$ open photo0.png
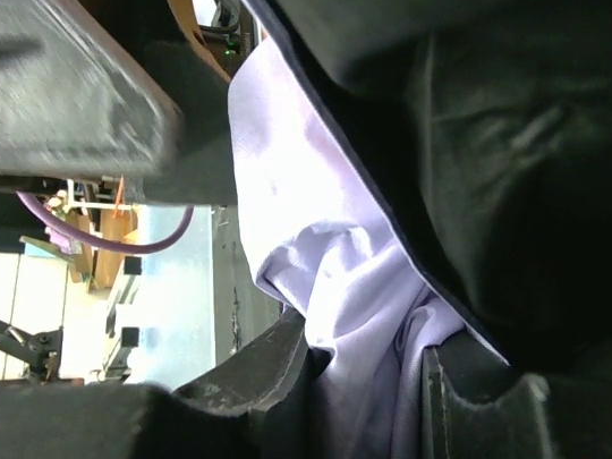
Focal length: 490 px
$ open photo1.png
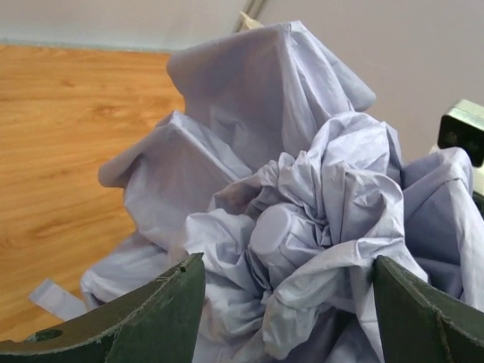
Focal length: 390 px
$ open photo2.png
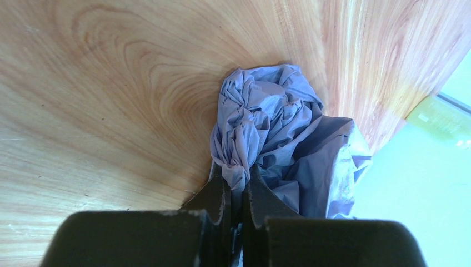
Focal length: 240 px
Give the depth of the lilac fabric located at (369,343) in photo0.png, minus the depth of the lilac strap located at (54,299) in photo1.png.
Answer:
-13.2 inches
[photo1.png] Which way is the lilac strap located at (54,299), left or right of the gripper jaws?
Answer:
Left
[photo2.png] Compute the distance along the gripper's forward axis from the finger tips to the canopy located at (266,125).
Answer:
0.4 inches
